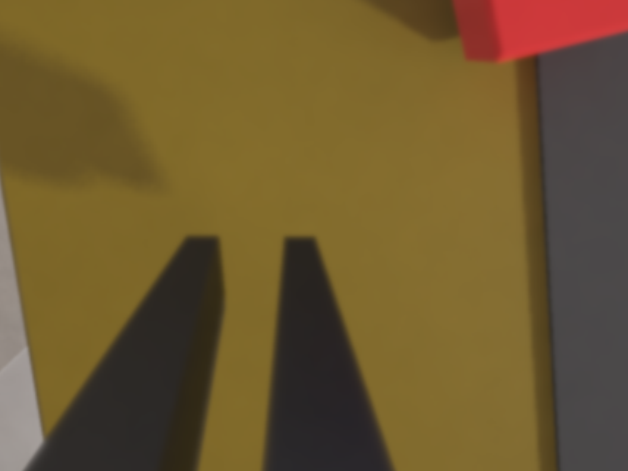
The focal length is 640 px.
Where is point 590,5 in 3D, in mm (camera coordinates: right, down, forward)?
(35, -29, 80)

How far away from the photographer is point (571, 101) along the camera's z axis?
10.6cm

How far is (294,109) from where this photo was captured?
111mm

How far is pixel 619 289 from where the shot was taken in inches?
4.53

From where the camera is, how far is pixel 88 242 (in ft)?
0.391

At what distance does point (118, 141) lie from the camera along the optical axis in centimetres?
11.4

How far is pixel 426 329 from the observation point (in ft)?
0.398

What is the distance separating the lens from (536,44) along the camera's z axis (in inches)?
3.21

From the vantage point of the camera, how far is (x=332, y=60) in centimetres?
10.8

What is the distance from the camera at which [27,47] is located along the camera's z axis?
0.359ft

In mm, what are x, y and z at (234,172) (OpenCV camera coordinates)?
(-14, -11, 114)
